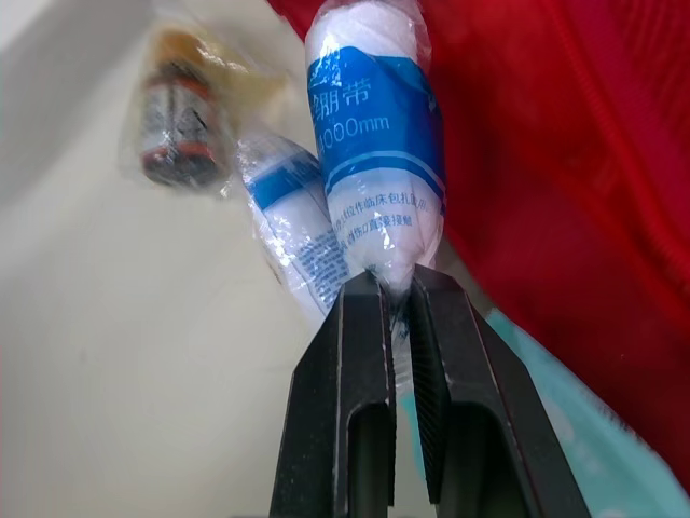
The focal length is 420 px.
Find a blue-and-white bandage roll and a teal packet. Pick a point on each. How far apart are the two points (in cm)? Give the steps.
Blue-and-white bandage roll: at (377, 140), depth ≈ 10.1 cm
Teal packet: at (560, 399), depth ≈ 10.6 cm
Gap in the image plane ≈ 7.9 cm
Depth gap = 10.6 - 10.1 = 0.5 cm
Distance = √(gap in the image plane² + depth gap²) = √(7.9² + 0.5²) = 7.9 cm
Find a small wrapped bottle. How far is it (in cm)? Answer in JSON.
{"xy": [177, 107], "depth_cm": 16.3}
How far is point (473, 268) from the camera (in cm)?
13.2
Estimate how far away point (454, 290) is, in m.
0.080
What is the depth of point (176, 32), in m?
0.176
